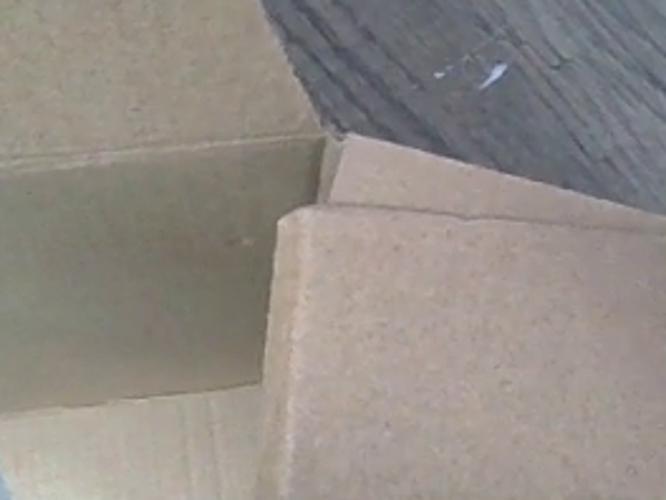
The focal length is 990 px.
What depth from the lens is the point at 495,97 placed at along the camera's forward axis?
0.31 metres

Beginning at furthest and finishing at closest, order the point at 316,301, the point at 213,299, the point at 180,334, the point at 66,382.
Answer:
the point at 66,382 → the point at 180,334 → the point at 213,299 → the point at 316,301

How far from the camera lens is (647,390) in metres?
0.10

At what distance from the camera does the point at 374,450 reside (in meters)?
0.10

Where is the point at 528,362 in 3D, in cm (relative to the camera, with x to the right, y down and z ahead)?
(2.0, 1.2, 10.3)

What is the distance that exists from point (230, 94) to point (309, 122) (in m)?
0.01

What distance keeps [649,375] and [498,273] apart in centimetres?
1.9

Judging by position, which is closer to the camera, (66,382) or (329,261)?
(329,261)

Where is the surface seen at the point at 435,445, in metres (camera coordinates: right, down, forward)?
(0.010, 0.020, 0.100)

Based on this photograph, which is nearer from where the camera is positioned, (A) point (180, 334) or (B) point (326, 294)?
(B) point (326, 294)

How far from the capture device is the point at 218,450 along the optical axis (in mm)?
277

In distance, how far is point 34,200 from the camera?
0.12 meters

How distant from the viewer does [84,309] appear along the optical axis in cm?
17.7

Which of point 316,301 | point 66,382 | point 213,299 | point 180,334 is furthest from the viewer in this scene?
point 66,382

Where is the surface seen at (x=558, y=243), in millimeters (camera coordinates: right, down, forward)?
(24, -1, 107)

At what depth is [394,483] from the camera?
0.322ft

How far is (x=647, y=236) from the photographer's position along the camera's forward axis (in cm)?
10.8

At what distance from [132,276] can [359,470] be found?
0.07m

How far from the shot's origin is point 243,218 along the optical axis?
0.14 m

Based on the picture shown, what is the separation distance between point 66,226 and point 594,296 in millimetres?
70

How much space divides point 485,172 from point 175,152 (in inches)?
1.40

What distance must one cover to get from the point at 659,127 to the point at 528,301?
23.0 centimetres

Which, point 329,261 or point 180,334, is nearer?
point 329,261
